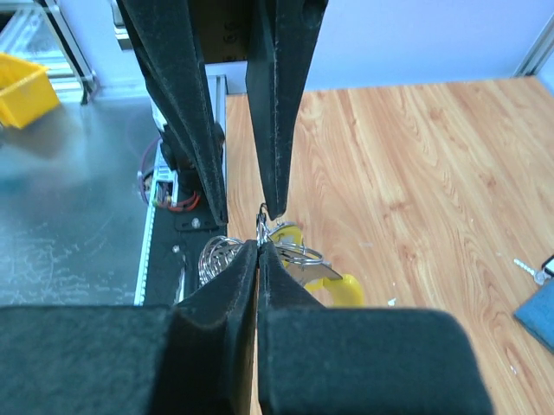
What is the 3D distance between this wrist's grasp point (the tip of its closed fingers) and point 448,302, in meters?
0.422

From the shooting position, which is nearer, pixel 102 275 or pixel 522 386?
pixel 522 386

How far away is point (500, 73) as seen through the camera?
2.682 feet

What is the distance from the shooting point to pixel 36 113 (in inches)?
26.68

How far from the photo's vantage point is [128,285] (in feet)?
1.580

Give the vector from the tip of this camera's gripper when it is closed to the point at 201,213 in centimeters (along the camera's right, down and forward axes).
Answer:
(-11.2, -0.6, 39.6)

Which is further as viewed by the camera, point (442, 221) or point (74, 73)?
point (74, 73)

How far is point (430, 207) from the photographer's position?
56.1cm

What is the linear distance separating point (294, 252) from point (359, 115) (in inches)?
23.70

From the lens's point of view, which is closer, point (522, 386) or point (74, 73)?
point (522, 386)

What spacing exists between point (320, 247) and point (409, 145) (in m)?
0.289

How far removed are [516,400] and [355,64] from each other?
675mm

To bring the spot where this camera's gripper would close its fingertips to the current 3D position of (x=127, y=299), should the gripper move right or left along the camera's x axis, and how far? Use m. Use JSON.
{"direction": "left", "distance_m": 0.199}

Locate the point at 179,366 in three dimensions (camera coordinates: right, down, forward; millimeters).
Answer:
(-10, 18, 37)

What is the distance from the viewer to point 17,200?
1.874ft

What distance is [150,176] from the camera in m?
0.602

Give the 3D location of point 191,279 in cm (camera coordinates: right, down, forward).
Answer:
(-12.0, 10.8, 48.8)

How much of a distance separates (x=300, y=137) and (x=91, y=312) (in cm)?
64.4

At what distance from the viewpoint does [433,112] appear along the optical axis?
2.292ft

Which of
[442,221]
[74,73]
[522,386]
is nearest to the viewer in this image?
[522,386]

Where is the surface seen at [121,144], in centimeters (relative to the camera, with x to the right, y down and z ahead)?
(-29.5, -11.7, 64.7)

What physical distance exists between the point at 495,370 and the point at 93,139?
0.754 meters

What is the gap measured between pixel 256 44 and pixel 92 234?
50.5 cm

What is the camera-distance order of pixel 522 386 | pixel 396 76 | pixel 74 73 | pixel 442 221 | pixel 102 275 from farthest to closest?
pixel 396 76 > pixel 74 73 > pixel 442 221 > pixel 102 275 > pixel 522 386

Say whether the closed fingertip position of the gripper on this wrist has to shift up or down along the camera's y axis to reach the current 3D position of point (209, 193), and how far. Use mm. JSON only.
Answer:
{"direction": "up", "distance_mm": 24}

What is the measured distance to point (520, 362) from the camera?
42.2 cm

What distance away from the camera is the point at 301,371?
1.17 inches
